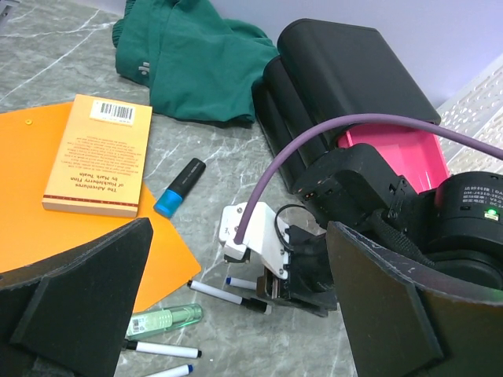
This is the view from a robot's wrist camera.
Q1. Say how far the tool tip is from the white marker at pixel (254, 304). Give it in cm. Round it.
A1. 27 cm.

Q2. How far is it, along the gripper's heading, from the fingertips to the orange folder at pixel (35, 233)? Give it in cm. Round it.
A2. 10 cm.

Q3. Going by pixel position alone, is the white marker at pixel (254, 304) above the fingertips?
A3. No.

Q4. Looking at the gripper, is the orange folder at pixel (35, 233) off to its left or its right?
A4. Left.

